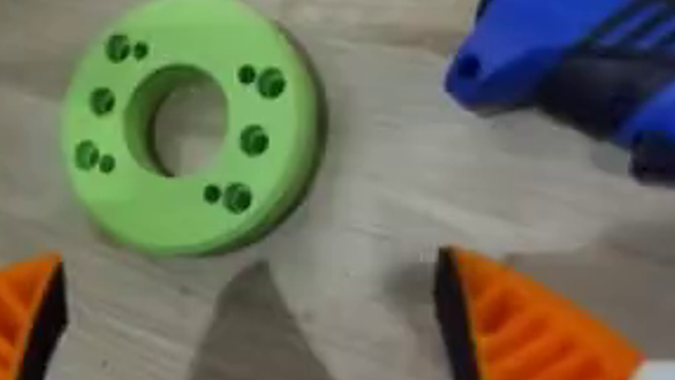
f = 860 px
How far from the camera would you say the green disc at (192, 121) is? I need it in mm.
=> Around 302 mm.
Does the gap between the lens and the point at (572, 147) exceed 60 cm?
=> No.
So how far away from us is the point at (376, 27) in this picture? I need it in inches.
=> The point at (376, 27) sits about 11.6 in away.
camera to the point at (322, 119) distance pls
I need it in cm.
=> The point at (322, 119) sits about 29.4 cm away.
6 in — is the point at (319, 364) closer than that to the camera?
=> No.
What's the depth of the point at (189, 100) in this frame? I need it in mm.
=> That's 303 mm.
